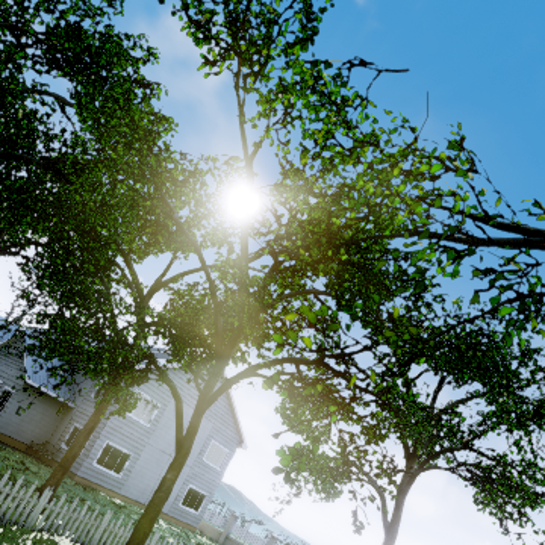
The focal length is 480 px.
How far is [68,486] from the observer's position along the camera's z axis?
19254 mm

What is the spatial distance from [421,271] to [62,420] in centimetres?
2412

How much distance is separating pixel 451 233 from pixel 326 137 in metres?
5.19

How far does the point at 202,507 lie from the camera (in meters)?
28.0

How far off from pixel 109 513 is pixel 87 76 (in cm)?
1277

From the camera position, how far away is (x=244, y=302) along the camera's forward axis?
9.65m

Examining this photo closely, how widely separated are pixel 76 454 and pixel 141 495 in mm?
12283

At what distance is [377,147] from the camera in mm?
9782

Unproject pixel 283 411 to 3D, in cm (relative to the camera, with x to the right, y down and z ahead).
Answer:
(26, 358, 1191)

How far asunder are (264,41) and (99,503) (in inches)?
745

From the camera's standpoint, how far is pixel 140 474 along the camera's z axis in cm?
2437

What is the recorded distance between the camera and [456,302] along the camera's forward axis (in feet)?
21.6

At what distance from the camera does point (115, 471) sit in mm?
23253

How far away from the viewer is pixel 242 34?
791 cm

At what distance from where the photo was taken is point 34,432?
23.6 meters

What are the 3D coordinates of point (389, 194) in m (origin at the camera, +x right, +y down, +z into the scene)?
(1.75, -1.09, 7.96)

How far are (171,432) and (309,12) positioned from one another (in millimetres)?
23273

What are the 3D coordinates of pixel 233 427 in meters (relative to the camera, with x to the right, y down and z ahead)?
(-2.56, 10.17, 29.90)
